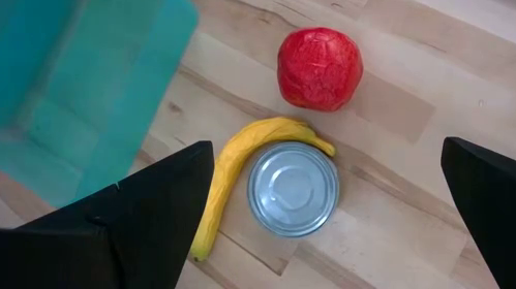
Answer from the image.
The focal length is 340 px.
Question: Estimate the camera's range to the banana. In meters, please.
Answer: around 0.330 meters

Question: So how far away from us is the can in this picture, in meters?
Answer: around 0.311 meters

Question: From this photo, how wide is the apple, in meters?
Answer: around 0.074 meters

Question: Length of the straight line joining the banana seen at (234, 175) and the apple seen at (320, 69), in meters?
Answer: around 0.139 meters

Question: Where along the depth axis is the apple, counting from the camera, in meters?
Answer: around 0.276 meters

